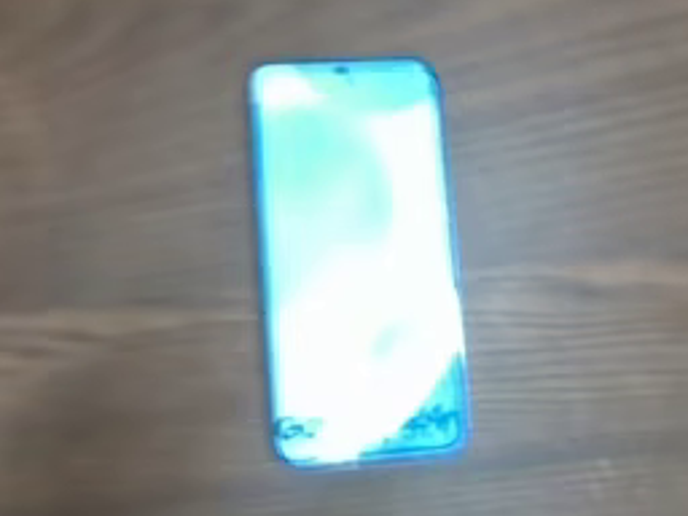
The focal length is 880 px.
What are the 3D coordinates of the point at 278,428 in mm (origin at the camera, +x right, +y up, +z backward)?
(-25, -65, -331)

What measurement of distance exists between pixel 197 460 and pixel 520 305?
0.465 feet

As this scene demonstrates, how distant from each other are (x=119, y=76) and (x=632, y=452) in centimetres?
25.5

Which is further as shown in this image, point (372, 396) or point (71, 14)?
point (71, 14)

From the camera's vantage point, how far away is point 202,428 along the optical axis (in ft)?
1.10

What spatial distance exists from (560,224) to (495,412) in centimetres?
8.2

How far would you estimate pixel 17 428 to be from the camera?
331mm

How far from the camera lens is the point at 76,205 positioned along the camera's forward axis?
34.6cm

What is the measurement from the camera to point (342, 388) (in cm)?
33.4

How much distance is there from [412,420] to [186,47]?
0.17 m

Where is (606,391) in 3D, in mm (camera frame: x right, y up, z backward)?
(108, -55, -350)

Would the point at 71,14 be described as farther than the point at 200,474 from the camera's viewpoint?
Yes

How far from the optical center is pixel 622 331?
1.163 feet

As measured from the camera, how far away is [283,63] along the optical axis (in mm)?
361

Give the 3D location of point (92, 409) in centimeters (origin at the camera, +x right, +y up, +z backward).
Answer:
(-9.5, -5.8, -33.4)

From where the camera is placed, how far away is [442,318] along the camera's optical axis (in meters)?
0.34

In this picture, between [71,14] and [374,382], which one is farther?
[71,14]

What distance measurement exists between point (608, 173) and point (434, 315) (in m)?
0.10

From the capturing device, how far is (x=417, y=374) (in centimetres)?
33.6

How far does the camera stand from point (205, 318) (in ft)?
1.12

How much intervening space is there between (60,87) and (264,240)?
10.0 centimetres
